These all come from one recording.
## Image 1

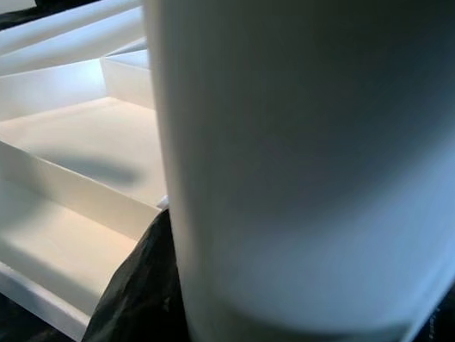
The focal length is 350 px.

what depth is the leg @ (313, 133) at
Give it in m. 0.046 metres.
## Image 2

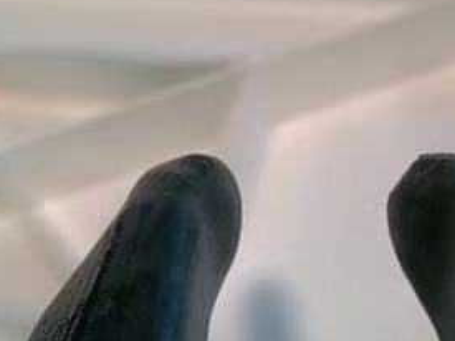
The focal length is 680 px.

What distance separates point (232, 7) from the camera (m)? 0.237 metres.
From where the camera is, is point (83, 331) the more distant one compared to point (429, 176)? No.
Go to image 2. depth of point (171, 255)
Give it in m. 0.072 metres.
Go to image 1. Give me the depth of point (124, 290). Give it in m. 0.062 metres.
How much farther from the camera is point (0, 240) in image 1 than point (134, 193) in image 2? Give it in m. 0.076 metres.
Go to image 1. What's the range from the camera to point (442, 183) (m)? 0.051 metres.
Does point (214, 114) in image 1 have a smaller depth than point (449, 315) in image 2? Yes.
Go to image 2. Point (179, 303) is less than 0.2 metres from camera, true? Yes.
